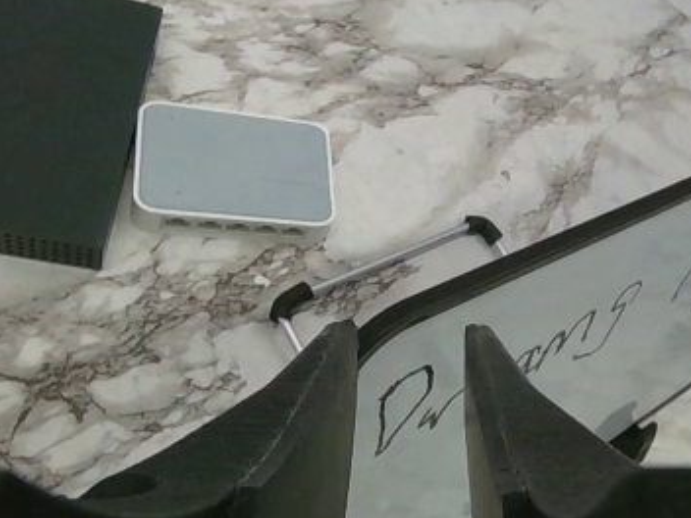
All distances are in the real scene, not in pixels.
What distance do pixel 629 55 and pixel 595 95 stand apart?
68 millimetres

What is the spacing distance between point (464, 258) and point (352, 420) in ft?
1.087

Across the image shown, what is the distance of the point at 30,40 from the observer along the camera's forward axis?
0.411 metres

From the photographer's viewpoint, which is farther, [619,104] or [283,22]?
[619,104]

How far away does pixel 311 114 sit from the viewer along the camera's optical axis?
1.561ft

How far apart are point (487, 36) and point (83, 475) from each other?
0.400 metres

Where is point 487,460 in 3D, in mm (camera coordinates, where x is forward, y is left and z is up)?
(85, -16, -22)

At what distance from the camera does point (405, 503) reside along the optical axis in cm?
26.9

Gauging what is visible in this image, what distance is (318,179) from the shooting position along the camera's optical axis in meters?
0.429

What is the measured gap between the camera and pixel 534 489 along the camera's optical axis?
2.79 inches

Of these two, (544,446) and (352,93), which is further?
(352,93)

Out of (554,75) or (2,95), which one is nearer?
(2,95)

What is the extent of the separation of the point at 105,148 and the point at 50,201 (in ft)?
0.129

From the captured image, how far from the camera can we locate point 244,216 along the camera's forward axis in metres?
0.405

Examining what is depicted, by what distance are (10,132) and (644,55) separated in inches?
18.78

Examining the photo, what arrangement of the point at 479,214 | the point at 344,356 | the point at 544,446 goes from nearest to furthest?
the point at 544,446, the point at 344,356, the point at 479,214

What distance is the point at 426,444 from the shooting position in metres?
0.244

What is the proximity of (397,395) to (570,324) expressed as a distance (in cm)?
7.1

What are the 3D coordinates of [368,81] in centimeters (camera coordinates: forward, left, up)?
(50.3, -1.6, 11.6)

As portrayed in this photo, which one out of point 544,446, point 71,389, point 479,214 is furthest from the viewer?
point 479,214

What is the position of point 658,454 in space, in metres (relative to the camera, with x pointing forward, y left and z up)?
(0.434, -0.184, -0.115)

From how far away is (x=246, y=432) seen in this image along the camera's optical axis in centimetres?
9.3

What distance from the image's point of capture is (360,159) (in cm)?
47.2
